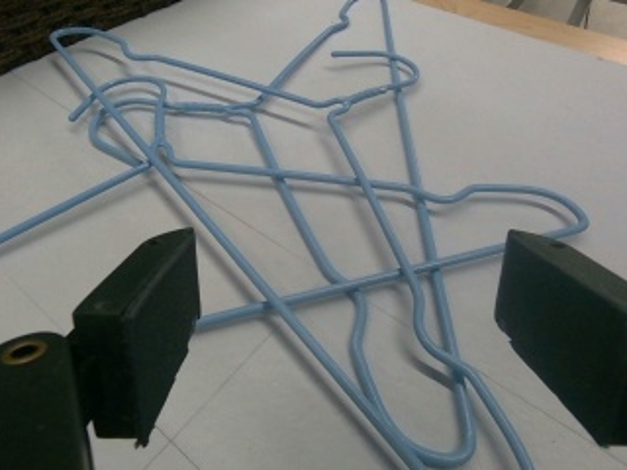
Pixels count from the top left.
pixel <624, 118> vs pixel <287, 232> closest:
Pixel <287, 232>
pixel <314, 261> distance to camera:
20.3 centimeters
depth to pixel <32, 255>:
20.2 centimeters
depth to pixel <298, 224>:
21.7 centimeters
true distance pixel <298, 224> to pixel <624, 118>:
23.5 centimeters
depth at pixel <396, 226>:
21.9 centimeters
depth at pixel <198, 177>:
23.9 centimeters
